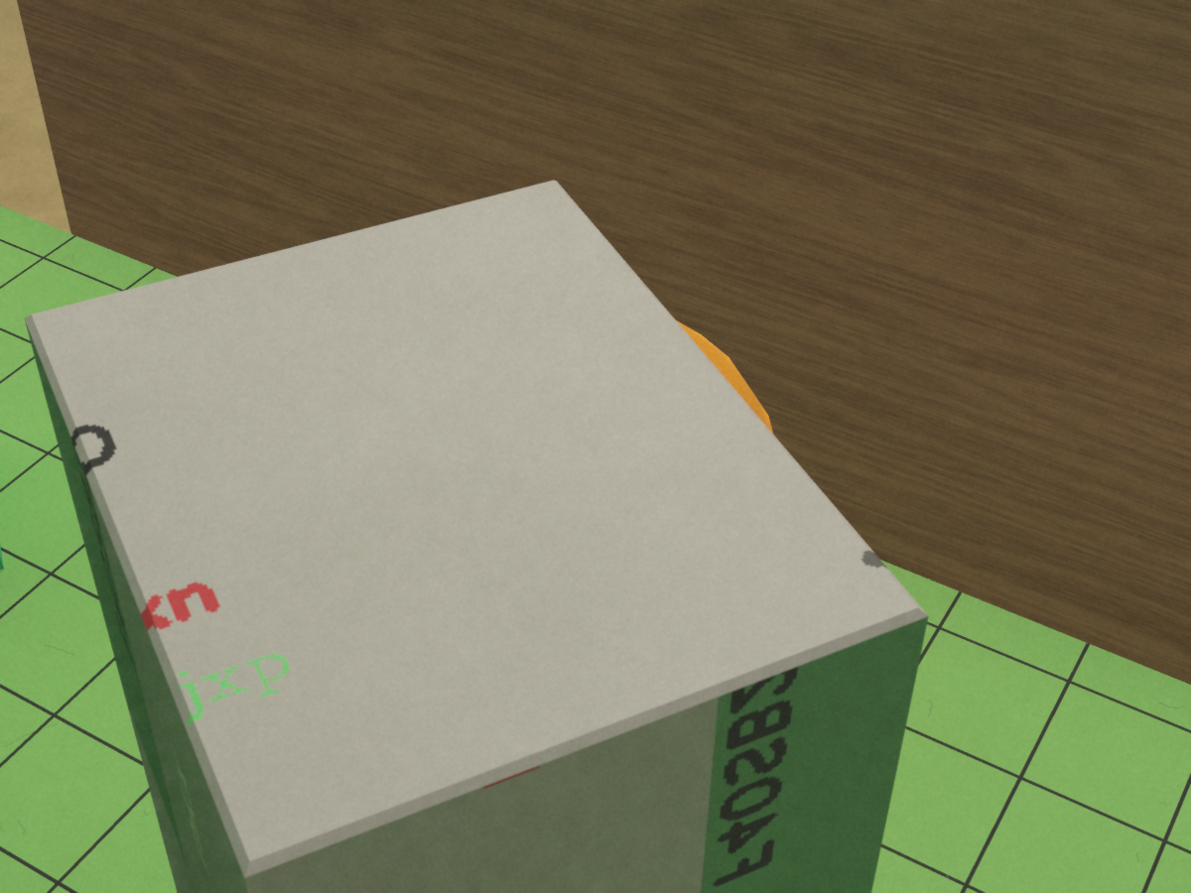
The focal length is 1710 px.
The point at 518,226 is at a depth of 8 in.
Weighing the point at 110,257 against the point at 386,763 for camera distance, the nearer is the point at 386,763.
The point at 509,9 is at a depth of 20 in.
